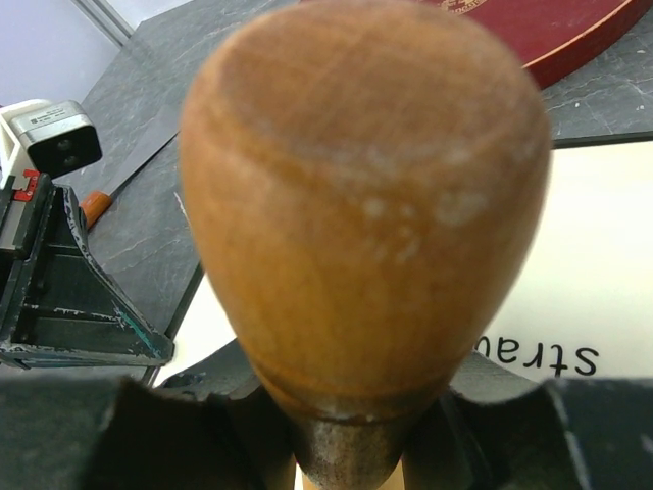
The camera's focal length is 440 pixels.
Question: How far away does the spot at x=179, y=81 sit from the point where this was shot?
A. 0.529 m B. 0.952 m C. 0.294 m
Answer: A

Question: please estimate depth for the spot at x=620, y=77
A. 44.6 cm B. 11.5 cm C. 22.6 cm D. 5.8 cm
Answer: C

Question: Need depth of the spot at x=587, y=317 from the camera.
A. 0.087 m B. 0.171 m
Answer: B

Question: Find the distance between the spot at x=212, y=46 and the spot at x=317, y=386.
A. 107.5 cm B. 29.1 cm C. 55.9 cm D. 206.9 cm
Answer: C

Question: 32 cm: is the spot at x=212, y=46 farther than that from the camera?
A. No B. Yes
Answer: B

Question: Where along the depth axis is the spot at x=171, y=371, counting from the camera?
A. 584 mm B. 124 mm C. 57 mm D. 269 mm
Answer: D

